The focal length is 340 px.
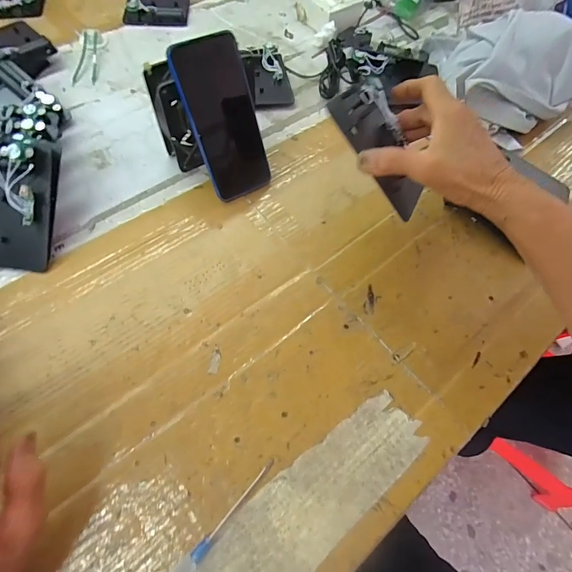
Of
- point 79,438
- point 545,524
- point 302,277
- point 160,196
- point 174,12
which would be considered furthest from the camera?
point 545,524

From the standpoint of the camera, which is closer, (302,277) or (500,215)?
(500,215)

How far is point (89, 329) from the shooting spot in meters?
0.352

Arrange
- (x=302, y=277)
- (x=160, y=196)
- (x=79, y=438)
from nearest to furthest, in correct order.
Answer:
(x=79, y=438) → (x=302, y=277) → (x=160, y=196)

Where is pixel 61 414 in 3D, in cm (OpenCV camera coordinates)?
(-20.5, 11.7, 31.5)

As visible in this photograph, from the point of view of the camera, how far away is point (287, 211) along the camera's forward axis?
0.437 metres

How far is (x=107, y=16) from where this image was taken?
0.631m

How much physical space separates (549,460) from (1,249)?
4.698 ft

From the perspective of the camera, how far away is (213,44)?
357 mm

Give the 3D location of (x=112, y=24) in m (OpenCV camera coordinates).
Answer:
(-0.314, -0.472, 0.623)

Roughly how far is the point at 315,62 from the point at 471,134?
16.93 inches

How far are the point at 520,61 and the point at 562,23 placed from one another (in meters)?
0.079

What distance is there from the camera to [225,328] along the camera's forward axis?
0.362 meters

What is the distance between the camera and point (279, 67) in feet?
1.848

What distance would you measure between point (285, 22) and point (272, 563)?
81.6 centimetres

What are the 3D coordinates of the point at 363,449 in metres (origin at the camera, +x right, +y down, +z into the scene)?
(0.071, 0.149, 0.314)

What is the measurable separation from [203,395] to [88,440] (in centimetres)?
10.4

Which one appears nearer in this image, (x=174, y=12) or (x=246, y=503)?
(x=246, y=503)

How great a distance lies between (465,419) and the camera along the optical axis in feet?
1.088

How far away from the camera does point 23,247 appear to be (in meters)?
0.378

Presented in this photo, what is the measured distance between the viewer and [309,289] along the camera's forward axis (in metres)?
0.389

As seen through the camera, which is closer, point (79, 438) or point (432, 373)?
point (79, 438)

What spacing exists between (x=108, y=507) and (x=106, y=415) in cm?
7.4
